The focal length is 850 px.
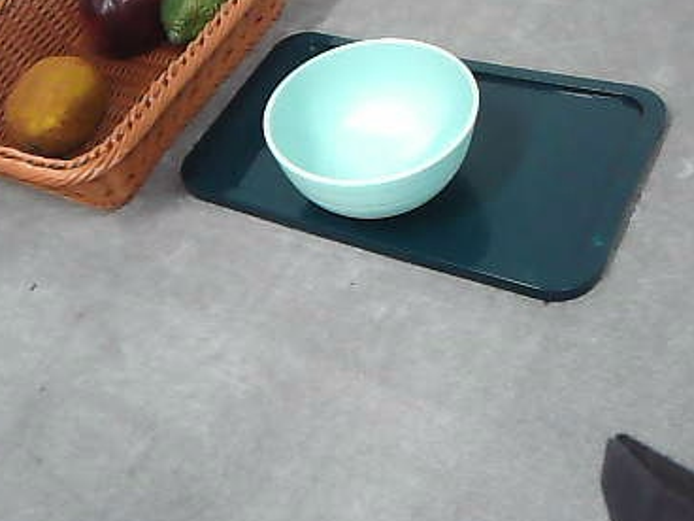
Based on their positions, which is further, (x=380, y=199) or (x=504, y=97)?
(x=504, y=97)

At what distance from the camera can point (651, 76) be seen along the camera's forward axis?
1.765 ft

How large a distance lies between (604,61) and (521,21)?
6.9 cm

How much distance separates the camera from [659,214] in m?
0.470

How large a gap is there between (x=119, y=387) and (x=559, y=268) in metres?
0.241

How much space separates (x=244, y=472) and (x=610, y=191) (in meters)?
0.251

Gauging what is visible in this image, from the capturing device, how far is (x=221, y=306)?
47.6 cm

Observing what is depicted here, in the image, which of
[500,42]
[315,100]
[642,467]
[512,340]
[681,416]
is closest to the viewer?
[642,467]

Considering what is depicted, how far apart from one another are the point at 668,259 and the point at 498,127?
0.134m

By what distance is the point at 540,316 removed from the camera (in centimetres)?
44.1

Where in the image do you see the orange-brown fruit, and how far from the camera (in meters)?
[57, 100], 0.528 meters

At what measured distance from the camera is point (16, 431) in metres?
0.443

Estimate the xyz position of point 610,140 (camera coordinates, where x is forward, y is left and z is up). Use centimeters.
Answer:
(50.6, -15.2, 7.0)

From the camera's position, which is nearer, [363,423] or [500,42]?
[363,423]

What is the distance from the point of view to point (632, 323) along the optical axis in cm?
43.1

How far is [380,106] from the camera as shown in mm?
525

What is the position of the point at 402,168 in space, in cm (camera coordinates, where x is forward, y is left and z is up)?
(51.5, -3.3, 5.5)

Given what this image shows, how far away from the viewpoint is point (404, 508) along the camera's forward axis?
387 mm

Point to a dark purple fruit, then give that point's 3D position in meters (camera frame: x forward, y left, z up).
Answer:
[123,0], at (0.580, 0.154, 0.179)
